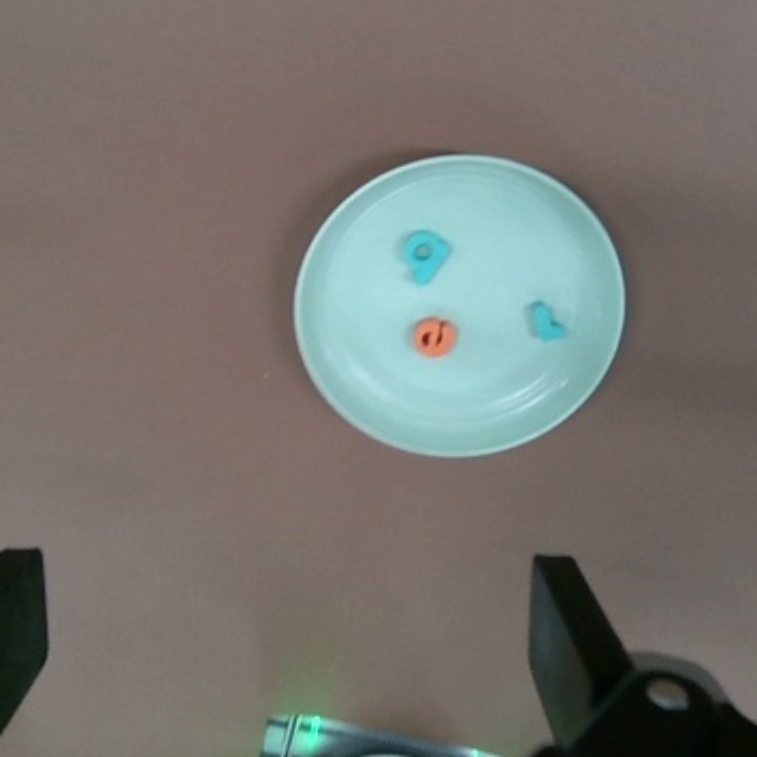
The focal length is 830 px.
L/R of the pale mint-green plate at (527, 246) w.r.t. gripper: Right
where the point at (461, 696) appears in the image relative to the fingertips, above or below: Below
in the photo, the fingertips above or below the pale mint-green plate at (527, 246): Below
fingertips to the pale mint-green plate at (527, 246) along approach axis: 0.345 metres
